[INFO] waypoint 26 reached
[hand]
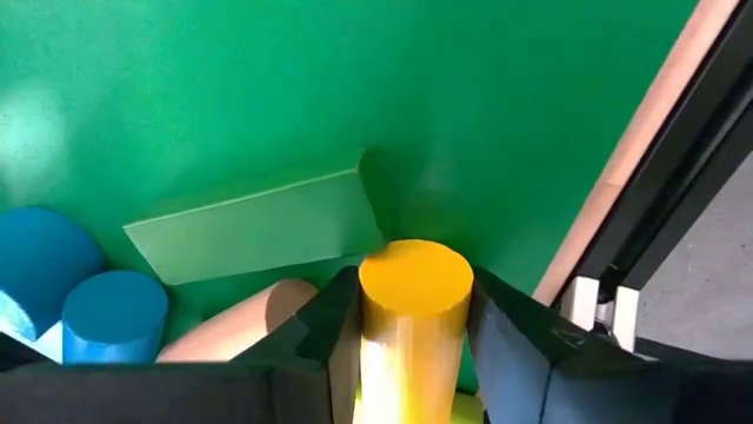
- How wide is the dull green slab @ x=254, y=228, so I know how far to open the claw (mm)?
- about 24 mm
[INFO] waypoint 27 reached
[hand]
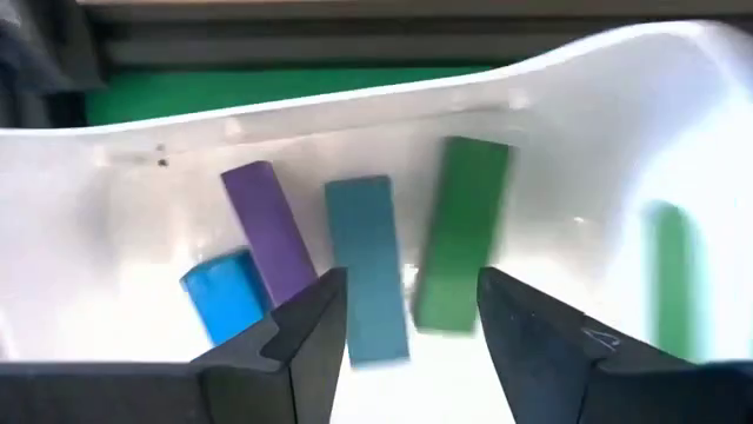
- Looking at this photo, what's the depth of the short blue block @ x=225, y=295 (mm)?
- about 144 mm
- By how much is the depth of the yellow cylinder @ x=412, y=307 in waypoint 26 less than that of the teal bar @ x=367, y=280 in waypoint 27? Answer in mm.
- 61 mm
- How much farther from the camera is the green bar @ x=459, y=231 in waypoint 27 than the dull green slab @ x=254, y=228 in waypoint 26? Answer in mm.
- 52 mm
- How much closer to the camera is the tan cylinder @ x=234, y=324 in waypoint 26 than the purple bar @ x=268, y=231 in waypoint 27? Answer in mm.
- 24 mm
